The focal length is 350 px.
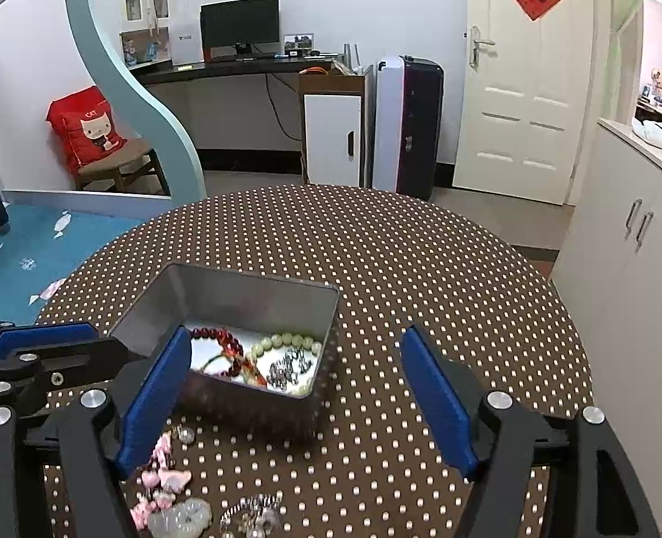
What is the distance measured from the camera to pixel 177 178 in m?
0.830

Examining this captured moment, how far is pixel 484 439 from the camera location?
0.069 meters

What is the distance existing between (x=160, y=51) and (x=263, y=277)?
229.6 centimetres

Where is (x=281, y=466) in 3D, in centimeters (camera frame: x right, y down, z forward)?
(-2.9, 13.1, 20.6)

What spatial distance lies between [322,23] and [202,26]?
0.753 metres

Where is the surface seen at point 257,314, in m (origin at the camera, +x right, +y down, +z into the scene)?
(-0.060, 0.037, 0.283)

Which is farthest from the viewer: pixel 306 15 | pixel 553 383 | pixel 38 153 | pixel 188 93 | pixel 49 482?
pixel 188 93

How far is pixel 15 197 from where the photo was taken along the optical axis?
1.042 metres

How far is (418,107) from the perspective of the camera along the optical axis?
5.058ft

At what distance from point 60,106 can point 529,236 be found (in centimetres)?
259.1

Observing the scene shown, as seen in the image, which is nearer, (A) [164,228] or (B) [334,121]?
(A) [164,228]

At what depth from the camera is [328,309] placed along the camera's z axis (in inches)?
10.24

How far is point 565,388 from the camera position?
24.2 cm

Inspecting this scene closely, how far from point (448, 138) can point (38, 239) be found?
2.184m

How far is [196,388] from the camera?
0.654 ft

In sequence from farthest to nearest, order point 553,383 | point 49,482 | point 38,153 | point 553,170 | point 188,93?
point 188,93 > point 553,170 > point 38,153 > point 553,383 > point 49,482

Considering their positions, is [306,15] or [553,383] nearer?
[553,383]

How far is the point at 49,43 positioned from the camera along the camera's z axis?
1.059 meters

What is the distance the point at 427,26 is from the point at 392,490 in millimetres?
2166

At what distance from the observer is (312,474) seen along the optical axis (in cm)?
20.3

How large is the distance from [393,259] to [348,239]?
6.3 centimetres

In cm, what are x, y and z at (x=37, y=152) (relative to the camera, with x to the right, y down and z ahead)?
(-145.1, -55.2, 123.8)
